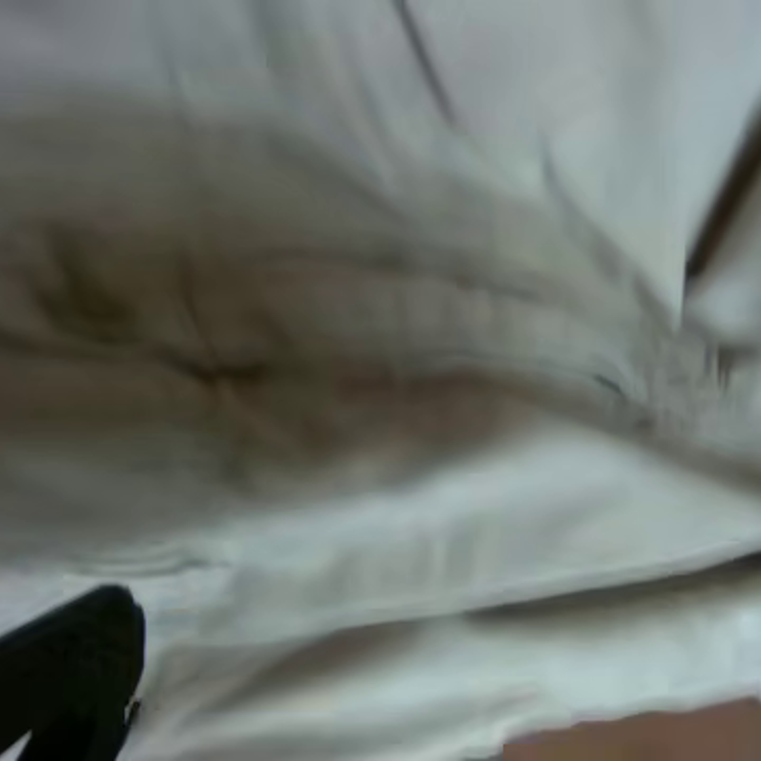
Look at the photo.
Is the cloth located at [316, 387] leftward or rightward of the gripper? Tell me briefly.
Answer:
Hmm, left.
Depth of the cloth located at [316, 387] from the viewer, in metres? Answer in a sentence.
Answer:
I'd estimate 0.200 meters.
